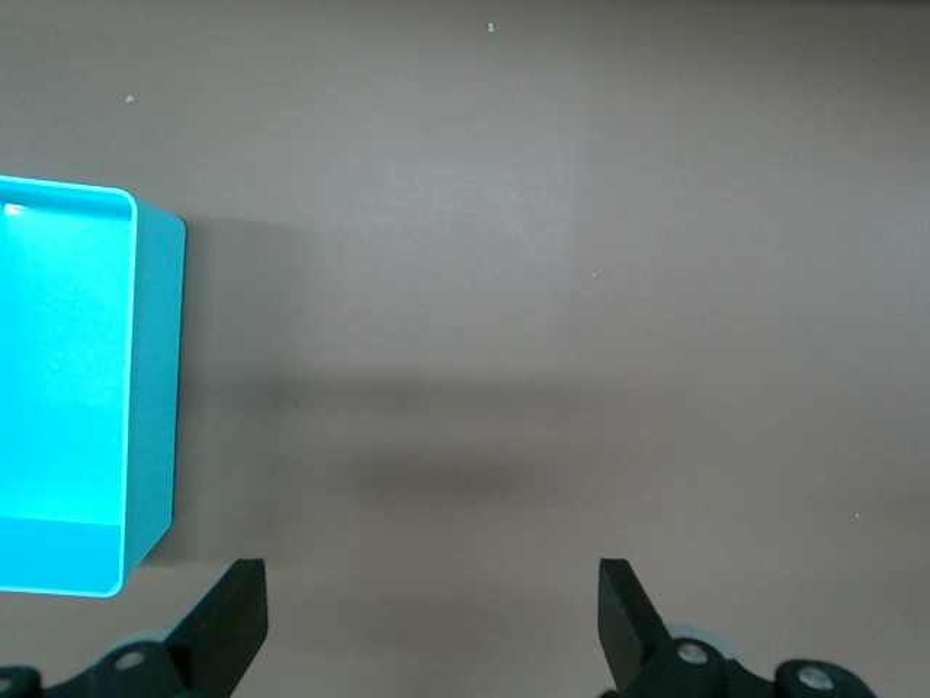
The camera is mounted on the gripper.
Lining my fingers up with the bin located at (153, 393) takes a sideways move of 254 mm to the left.
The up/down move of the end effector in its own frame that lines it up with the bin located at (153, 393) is 4 mm up.
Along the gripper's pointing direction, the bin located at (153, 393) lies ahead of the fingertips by 303 mm.
